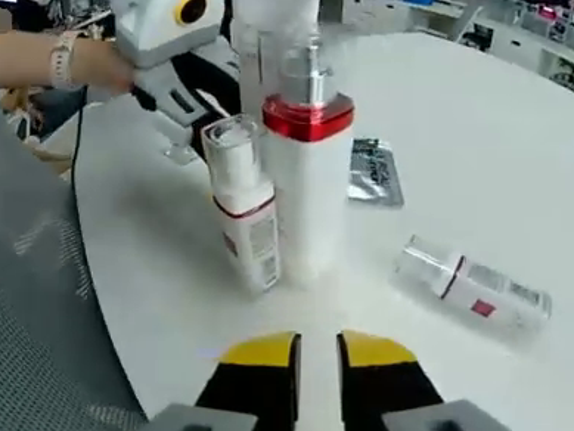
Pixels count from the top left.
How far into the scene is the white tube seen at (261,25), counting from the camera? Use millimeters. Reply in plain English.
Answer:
From the lens, the white tube seen at (261,25) is about 136 mm away.
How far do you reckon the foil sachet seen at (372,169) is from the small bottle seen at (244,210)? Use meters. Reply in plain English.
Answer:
The 3D distance between the foil sachet seen at (372,169) and the small bottle seen at (244,210) comes to 0.197 m.
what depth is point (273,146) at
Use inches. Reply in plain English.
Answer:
Point (273,146) appears at a camera distance of 5.8 in.
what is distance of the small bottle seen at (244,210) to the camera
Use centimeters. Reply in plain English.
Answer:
In camera coordinates, the small bottle seen at (244,210) has a depth of 15.6 cm.
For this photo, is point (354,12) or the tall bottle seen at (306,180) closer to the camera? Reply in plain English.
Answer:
Depth-wise, of point (354,12) and the tall bottle seen at (306,180), the nearer is the tall bottle seen at (306,180).
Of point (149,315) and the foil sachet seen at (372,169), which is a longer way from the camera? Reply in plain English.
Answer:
Measured from the camera, the farther of point (149,315) and the foil sachet seen at (372,169) is the foil sachet seen at (372,169).
